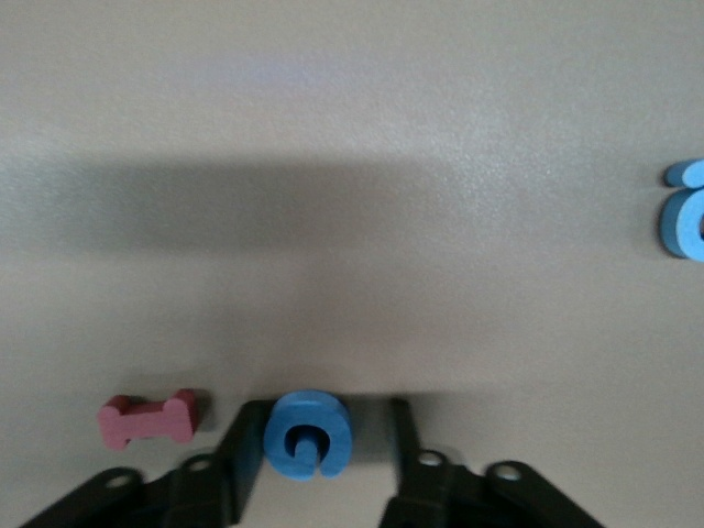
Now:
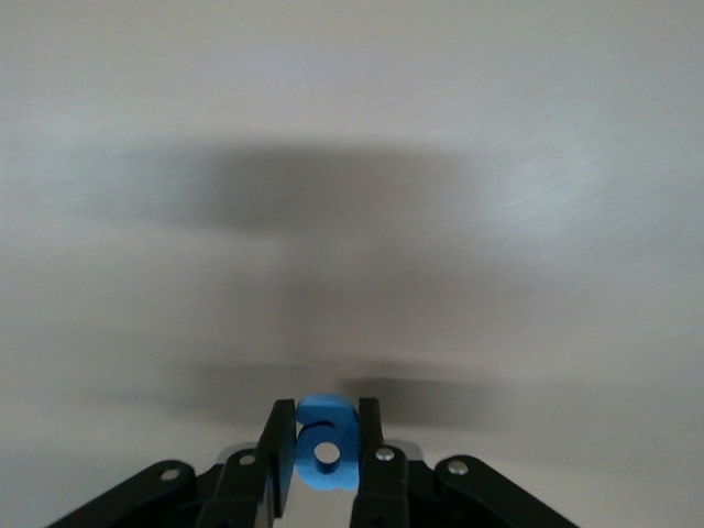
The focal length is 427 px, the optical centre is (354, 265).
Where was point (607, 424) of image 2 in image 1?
[602, 226]
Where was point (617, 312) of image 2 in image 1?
[599, 85]
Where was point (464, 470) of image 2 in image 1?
on the gripper
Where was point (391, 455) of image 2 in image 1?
on the gripper
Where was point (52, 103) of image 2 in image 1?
out of view
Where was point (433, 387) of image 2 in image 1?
[397, 212]
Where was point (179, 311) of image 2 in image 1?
[63, 163]
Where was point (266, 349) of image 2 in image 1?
[184, 195]
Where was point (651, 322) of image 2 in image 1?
[638, 92]
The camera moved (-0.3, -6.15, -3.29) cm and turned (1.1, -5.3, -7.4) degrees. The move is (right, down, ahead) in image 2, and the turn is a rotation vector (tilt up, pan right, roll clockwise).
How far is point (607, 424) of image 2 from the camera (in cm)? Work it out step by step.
Same point in image 1: (602, 226)
Lens distortion: small
With the camera's turn undone = (602, 226) rotated by (-1.1, 5.3, 7.4) degrees = (660, 269)
Parallax in y = 269 − 424 = -155 px
Pixels from centre = 269 − 265 = 4 px
Depth = (focal length × move down − pixels from centre × move ahead) / parallax = (427 × (-6.15) − 4 × (-3.29)) / (-155) = (-2626.05 − (-13.16)) / (-155) = -2612.89 / (-155) = 16.9 cm
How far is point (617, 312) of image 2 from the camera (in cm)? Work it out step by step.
Same point in image 1: (599, 85)
Lens distortion: small
With the camera's turn undone = (599, 85) rotated by (-1.1, 5.3, 7.4) degrees = (675, 121)
Parallax in y = 121 − 312 = -191 px
Pixels from centre = 121 − 265 = -144 px
Depth = (focal length × move down − pixels from centre × move ahead) / parallax = (427 × (-6.15) − (-144) × (-3.29)) / (-191) = (-2626.05 − 473.76) / (-191) = -3099.81 / (-191) = 16.2 cm
